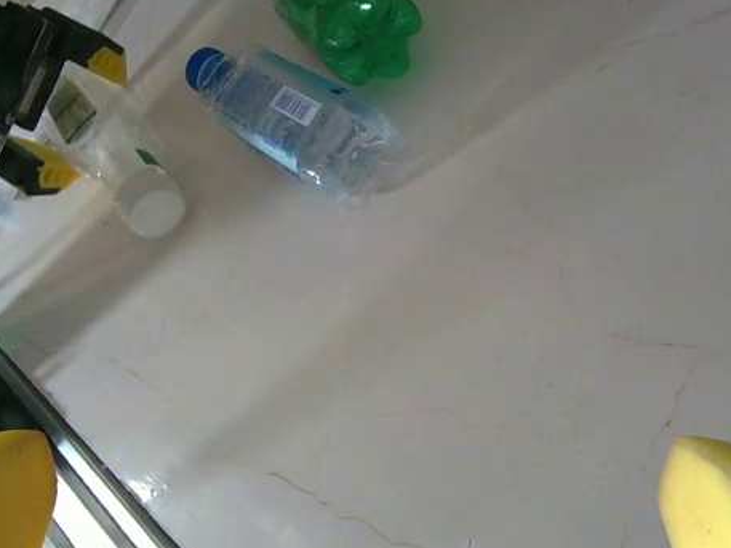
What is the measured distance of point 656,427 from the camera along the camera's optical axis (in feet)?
0.914

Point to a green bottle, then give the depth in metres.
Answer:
(349,10), 0.340 metres

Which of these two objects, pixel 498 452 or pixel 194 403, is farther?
pixel 194 403

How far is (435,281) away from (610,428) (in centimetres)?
11.1

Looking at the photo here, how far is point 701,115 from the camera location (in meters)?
0.312

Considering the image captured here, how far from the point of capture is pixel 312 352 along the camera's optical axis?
35.7cm

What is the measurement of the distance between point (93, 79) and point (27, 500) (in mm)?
420

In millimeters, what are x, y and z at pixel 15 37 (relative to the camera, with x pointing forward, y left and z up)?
(363, 211, 142)

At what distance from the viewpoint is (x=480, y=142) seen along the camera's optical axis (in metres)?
0.356

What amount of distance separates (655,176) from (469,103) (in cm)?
11.2

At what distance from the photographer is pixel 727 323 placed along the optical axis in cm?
28.0

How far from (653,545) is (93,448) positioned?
12.57 inches

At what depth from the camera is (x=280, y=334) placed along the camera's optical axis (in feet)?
1.209

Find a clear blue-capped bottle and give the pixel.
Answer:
(299, 123)

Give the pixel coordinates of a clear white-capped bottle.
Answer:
[125, 166]

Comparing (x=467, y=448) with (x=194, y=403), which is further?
(x=194, y=403)

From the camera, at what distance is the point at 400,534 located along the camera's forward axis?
30.7 centimetres

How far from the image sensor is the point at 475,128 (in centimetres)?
36.0

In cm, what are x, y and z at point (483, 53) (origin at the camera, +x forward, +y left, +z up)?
(37.5, -7.1, 13.3)

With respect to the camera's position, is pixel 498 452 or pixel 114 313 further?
pixel 114 313
